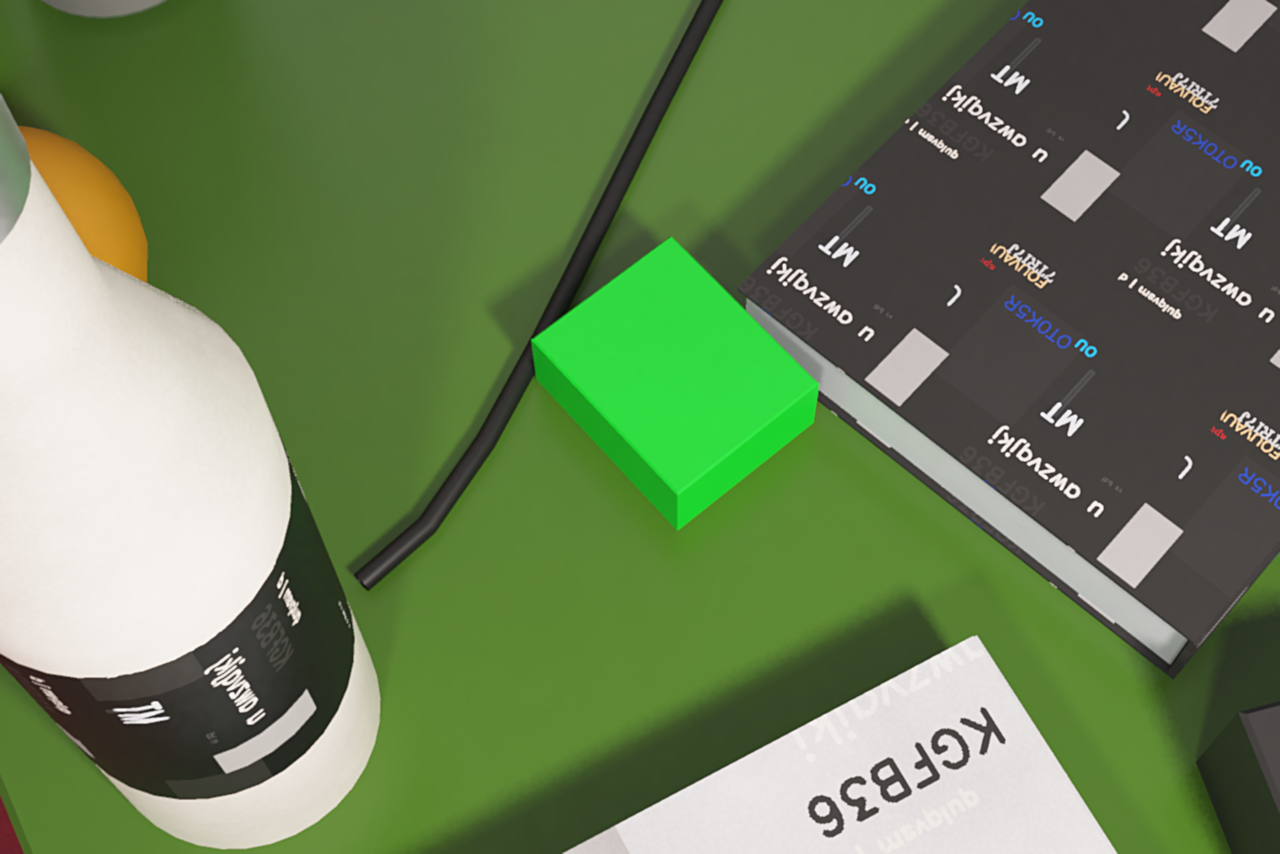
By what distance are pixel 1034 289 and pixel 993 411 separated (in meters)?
0.033

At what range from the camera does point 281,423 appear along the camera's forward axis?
1.535ft

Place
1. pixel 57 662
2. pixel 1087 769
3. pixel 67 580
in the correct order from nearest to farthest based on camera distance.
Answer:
pixel 67 580
pixel 57 662
pixel 1087 769

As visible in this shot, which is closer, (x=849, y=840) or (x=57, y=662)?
(x=57, y=662)

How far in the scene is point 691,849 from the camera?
39.9 centimetres

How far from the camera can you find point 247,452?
307mm

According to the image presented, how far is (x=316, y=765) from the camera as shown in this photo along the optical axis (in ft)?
1.318

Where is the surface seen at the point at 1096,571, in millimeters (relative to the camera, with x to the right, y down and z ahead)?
(99, 31, 432)

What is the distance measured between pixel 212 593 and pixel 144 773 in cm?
7.7

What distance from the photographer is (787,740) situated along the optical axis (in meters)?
0.408

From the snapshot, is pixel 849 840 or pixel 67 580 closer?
pixel 67 580

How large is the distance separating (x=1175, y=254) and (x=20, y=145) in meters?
0.294

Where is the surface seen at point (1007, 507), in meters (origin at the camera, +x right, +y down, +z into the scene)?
(0.081, 0.018, 0.441)

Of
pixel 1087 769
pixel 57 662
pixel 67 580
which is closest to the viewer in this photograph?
pixel 67 580

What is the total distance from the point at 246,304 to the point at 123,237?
44 mm

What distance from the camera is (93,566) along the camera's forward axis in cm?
29.2

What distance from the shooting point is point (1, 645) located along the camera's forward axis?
314 mm

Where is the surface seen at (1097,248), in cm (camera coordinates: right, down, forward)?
(10.5, -4.1, 45.9)

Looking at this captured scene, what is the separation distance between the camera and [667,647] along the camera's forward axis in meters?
0.443

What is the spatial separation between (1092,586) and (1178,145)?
0.110 m

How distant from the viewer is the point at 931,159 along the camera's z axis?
0.470 metres

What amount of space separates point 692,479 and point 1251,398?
0.411 feet
